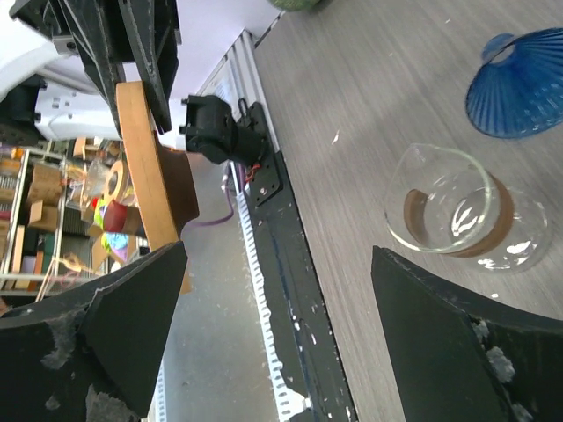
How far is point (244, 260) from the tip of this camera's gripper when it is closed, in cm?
44.7

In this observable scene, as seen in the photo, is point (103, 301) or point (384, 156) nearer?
point (103, 301)

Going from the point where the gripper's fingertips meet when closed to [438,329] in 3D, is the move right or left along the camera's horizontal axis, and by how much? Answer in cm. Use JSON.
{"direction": "right", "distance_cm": 4.2}

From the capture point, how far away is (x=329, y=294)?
44.6 cm

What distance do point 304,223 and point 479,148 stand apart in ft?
0.801

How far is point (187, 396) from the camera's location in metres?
0.637

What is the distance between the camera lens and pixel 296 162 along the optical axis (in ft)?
1.776

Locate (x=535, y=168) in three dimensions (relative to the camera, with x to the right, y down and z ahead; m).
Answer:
(0.224, -0.038, 0.302)

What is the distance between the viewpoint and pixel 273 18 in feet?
2.316

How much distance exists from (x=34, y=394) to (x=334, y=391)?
1.336 feet

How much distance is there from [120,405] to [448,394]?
0.085 meters

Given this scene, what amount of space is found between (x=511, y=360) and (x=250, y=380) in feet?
1.722

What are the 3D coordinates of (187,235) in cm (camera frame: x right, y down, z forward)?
(-20.8, 5.4, 75.6)

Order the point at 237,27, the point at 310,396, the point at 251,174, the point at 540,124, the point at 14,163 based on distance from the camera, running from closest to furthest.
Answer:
the point at 540,124, the point at 310,396, the point at 251,174, the point at 237,27, the point at 14,163

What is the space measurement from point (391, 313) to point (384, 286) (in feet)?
0.037

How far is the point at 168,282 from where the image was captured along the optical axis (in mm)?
131

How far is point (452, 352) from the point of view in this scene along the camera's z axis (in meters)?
0.079

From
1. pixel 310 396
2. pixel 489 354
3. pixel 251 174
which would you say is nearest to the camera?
pixel 489 354

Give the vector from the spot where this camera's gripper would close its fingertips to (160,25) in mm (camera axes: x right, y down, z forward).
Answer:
(-74, -135, 65)

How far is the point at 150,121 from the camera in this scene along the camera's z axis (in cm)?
16.0

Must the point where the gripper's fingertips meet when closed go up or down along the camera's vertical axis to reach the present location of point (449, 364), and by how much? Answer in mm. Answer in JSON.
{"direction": "down", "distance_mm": 18}

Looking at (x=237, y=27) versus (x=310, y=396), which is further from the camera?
(x=237, y=27)

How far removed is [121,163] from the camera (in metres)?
0.834

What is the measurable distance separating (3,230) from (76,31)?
4.048 metres

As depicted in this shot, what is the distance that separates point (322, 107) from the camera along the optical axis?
519 millimetres

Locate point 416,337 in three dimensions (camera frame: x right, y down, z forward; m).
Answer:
(0.039, 0.037, 0.100)
